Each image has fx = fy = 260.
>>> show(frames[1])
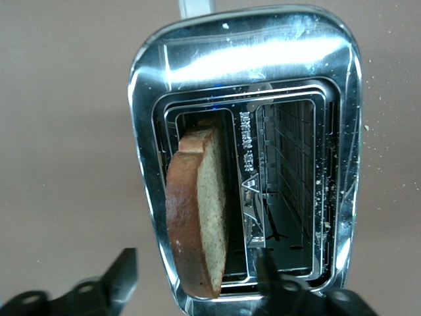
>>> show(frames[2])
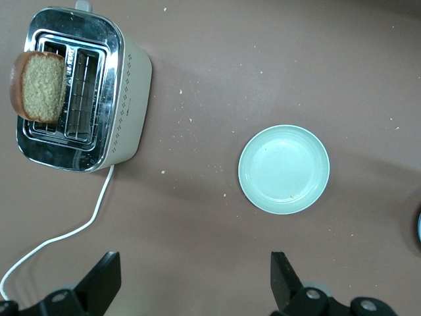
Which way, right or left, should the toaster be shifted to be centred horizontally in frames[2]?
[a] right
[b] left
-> a
